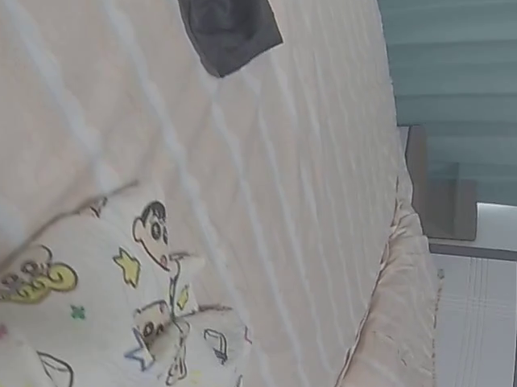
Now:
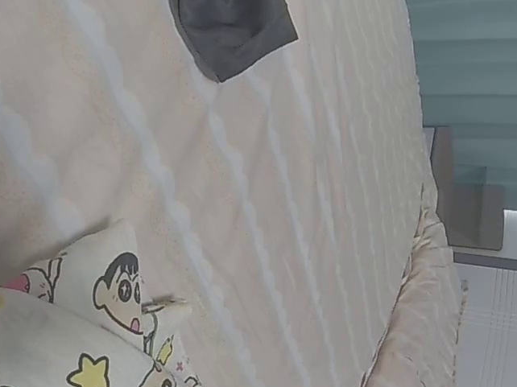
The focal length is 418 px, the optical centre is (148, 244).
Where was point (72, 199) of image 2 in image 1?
[112, 164]
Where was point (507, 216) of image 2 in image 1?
[480, 208]
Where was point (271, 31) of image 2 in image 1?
[262, 36]
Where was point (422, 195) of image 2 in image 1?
[397, 187]
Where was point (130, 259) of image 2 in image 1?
[159, 207]
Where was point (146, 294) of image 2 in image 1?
[170, 241]
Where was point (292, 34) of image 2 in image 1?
[278, 39]
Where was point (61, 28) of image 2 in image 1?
[103, 30]
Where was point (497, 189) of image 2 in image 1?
[470, 184]
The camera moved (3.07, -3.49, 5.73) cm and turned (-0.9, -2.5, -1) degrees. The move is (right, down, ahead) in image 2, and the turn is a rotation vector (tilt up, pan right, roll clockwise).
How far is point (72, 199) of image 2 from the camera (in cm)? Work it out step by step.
Same point in image 1: (112, 164)
Lens distortion: small
Without the rotation = (112, 164) rotated by (0.9, 2.5, 1) degrees = (132, 157)
Parallax in x = 132 - 72 = 60 px
Pixels from centre = 132 - 148 = -16 px
Depth = (focal length × move right - pixels from centre × move ahead) / parallax = (418 × 3.07 - (-16) × 5.73) / 60 = (1283.26 - (-91.68)) / 60 = 1374.94 / 60 = 22.9 cm
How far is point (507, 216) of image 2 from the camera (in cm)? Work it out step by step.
Same point in image 1: (480, 208)
Lens distortion: too large to triangulate
Depth by eye ≈ 132.2 cm
